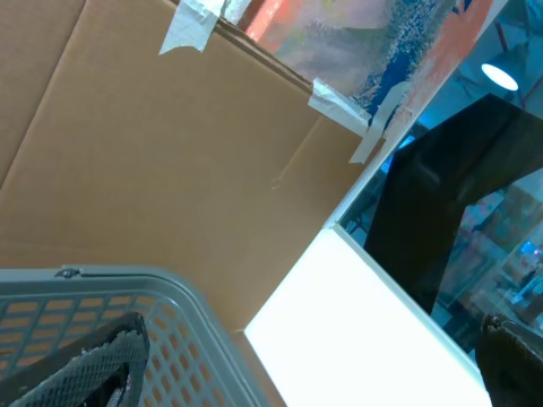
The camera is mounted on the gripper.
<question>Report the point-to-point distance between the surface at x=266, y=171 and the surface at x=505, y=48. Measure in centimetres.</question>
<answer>roughly 53.4 centimeters</answer>
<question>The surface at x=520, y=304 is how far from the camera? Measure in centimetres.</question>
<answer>59.5 centimeters, roughly.</answer>
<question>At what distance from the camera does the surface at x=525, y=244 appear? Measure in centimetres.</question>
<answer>About 60.4 centimeters from the camera.</answer>
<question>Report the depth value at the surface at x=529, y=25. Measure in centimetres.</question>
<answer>About 65.3 centimeters.</answer>
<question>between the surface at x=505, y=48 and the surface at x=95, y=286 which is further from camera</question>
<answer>That would be the surface at x=505, y=48.</answer>
